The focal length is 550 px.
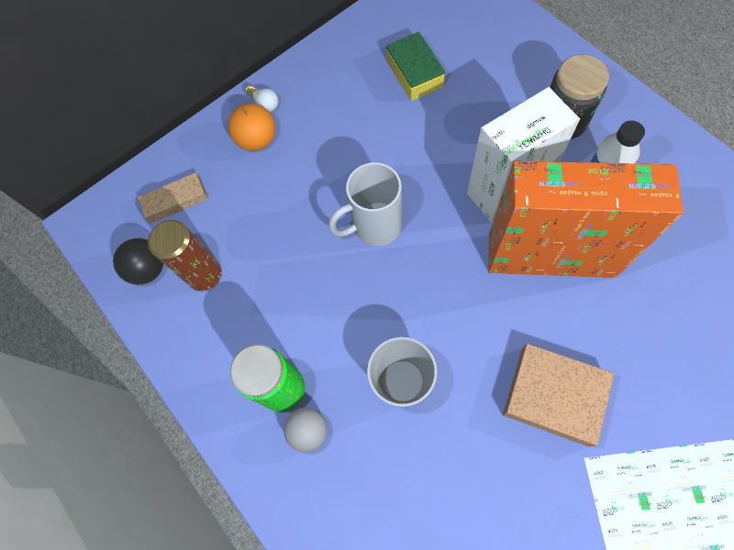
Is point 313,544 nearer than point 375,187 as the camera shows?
Yes

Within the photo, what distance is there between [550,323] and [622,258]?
0.408ft

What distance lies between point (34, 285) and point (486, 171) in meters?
1.500

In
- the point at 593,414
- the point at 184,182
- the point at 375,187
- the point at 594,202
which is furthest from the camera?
the point at 184,182

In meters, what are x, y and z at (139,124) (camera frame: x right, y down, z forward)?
(-0.379, -0.251, 0.914)

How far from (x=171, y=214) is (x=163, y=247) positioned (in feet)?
0.601

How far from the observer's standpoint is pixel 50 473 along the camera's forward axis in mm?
889

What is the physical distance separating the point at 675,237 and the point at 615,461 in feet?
1.069

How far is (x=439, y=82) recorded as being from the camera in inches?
34.37

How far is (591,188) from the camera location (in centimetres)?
59.0

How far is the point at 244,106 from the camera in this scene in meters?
0.826

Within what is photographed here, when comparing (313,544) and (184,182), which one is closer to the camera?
(313,544)

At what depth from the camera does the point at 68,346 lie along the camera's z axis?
158.3 cm

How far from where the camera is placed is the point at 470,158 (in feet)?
2.763

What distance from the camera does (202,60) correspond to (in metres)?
0.906

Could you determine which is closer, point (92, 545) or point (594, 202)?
point (594, 202)

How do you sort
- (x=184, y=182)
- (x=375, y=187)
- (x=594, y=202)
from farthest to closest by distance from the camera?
(x=184, y=182)
(x=375, y=187)
(x=594, y=202)

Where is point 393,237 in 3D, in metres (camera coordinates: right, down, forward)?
(0.038, -0.054, 0.794)

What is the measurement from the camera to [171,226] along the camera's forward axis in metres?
0.684

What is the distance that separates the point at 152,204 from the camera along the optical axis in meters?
0.827

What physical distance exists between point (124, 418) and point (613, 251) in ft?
3.862

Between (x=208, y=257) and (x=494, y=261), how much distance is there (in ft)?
1.266

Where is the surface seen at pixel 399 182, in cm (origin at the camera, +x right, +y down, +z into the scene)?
(4.2, -11.9, 70.9)
